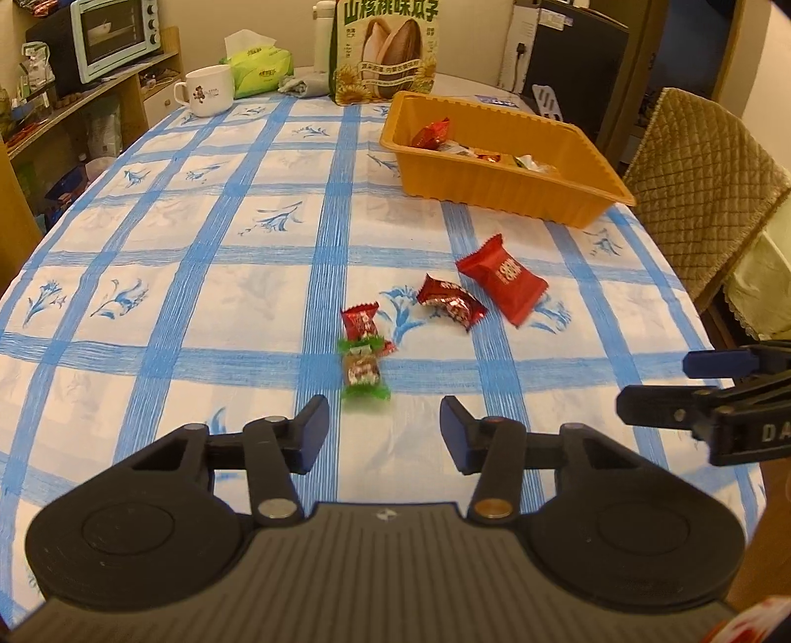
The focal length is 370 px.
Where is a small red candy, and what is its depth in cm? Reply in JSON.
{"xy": [514, 289], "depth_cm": 26.8}
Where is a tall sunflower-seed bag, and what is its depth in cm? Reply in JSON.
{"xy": [383, 50], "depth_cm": 50.5}
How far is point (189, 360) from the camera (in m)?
0.228
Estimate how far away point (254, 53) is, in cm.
57.0
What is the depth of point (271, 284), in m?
0.279
